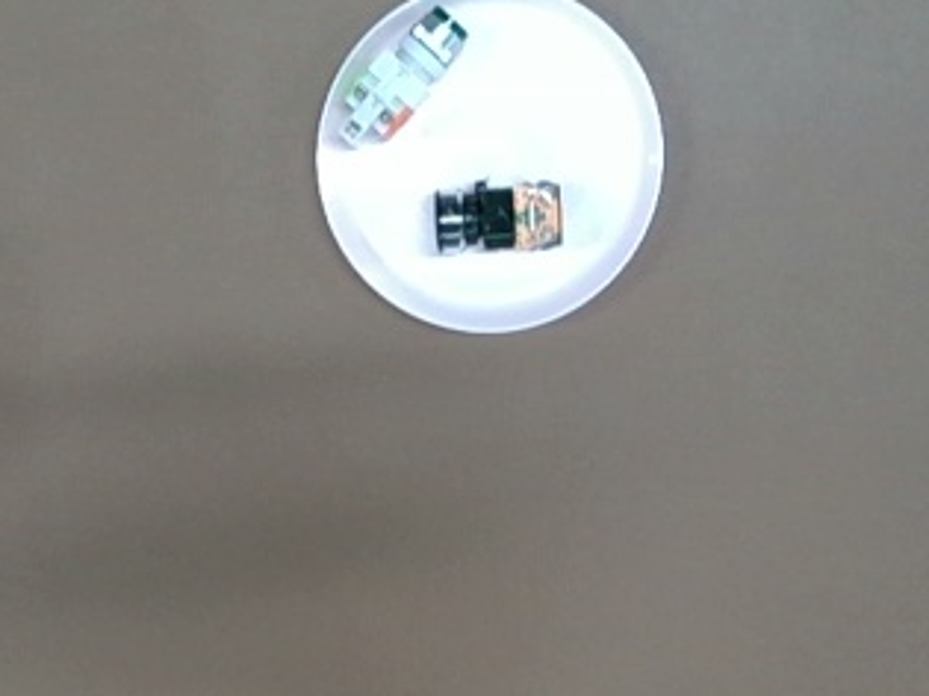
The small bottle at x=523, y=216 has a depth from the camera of 618 millimeters.
